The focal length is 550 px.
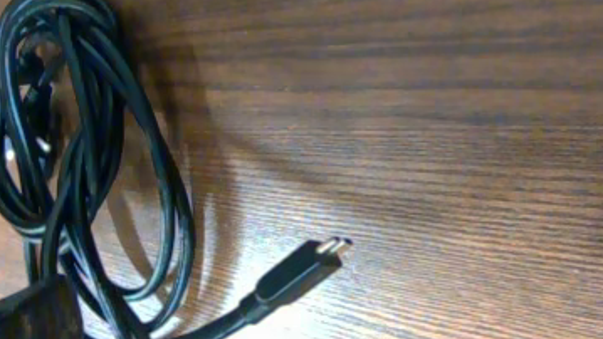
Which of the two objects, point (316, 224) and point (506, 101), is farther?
point (316, 224)

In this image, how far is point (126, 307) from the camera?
0.238m

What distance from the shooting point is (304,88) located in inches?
7.36

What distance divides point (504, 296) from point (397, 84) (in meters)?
0.068

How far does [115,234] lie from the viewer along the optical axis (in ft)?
0.925

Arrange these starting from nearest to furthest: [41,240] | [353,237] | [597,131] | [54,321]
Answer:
1. [54,321]
2. [597,131]
3. [353,237]
4. [41,240]

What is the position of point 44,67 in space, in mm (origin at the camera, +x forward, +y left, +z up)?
(285, 130, 52)

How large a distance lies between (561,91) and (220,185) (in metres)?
0.136

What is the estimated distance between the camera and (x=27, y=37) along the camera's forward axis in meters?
0.264

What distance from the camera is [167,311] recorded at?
247mm

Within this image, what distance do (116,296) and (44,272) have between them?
0.031 metres

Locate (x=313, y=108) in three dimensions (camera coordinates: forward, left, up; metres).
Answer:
(0.186, -0.005, 0.021)

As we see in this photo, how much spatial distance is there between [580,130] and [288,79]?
0.325ft

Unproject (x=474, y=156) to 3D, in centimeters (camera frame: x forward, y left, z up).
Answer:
(14.9, -4.9, 0.4)

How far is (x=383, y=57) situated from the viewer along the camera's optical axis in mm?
164

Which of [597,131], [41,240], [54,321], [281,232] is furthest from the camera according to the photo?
[41,240]

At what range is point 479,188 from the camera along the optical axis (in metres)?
0.150

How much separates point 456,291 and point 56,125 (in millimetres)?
227

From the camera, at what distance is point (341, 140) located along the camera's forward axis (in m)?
0.179

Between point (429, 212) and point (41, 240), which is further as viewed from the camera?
point (41, 240)

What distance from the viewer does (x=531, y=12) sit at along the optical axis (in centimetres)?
13.2

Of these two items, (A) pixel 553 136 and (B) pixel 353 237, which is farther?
(B) pixel 353 237
